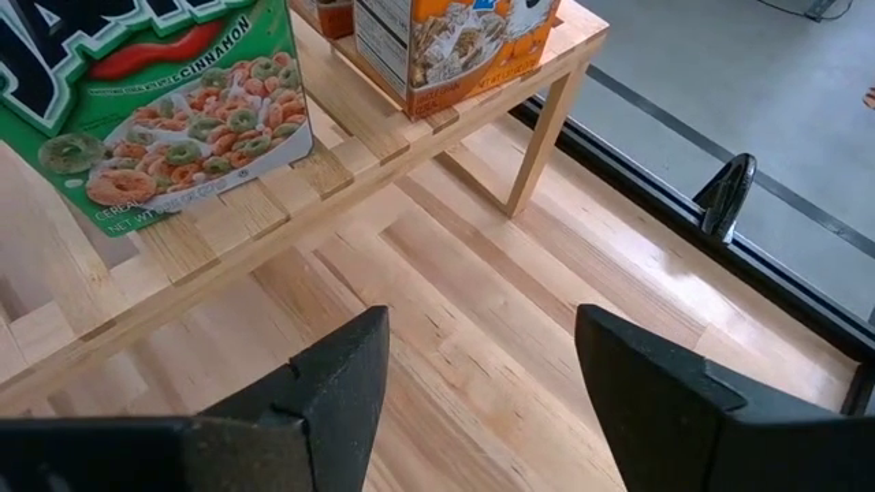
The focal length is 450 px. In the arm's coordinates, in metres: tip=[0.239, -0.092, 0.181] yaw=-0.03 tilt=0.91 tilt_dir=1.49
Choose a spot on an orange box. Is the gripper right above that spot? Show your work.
Orange box: pixel (451, 43)
Going straight down, the gripper lands at: (437, 442)
Error right in the image ≈ -0.008 m (measured parallel to the ground, though from here the point appears right of the landing spot)
Error up in the image ≈ 0.103 m
Image right, in the arm's axes = (cos(yaw), sin(yaw)) = (cos(-0.03), sin(-0.03)) = (1.000, -0.030)
Image up, in the arm's axes = (-sin(yaw), cos(yaw)) = (0.030, 1.000)
Move = error right × image right + error up × image up = -0.008 × (1.000, -0.030) + 0.103 × (0.030, 1.000) = (-0.005, 0.103) m
Target = tip + move = (0.239, -0.092) + (-0.005, 0.103) = (0.234, 0.011) m
Length of the move = √((-0.005)² + 0.103²) = 0.103 m
Lined up (within 0.02 m)? 0.103 ≥ 0.02, so no
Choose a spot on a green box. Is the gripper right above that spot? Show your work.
Green box: pixel (144, 110)
Going straight down, the gripper lands at: (437, 442)
Error right in the image ≈ -0.088 m
Error up in the image ≈ 0.047 m
Image right, in the arm's axes = (cos(yaw), sin(yaw)) = (cos(-0.03), sin(-0.03)) = (1.000, -0.030)
Image up, in the arm's axes = (-sin(yaw), cos(yaw)) = (0.030, 1.000)
Move = error right × image right + error up × image up = -0.088 × (1.000, -0.030) + 0.047 × (0.030, 1.000) = (-0.087, 0.050) m
Target = tip + move = (0.239, -0.092) + (-0.087, 0.050) = (0.152, -0.042) m
Length of the move = √((-0.087)² + 0.050²) = 0.100 m
Lined up (within 0.02 m)? 0.100 ≥ 0.02, so no
